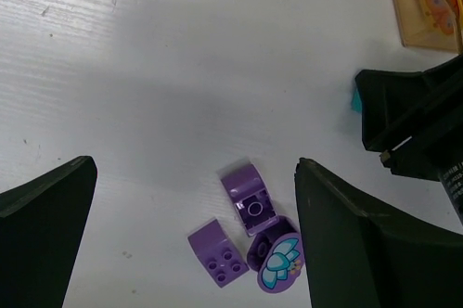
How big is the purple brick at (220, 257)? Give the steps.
True size ≈ 5.6 cm
Endpoints: (200, 228), (234, 278)
Size in the image = √((234 - 200)² + (278 - 228)²) = 60 px
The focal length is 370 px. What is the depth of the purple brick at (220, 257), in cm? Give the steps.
Distance = focal length · true size / size in the image = 370 · 5.6 / 60 = 34.5 cm
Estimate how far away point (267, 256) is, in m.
0.32
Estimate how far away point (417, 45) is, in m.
0.31
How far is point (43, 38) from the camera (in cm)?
26.3
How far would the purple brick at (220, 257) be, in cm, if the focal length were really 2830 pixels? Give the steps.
Distance = focal length · true size / size in the image = 2830 · 5.6 / 60 = 264.1 cm
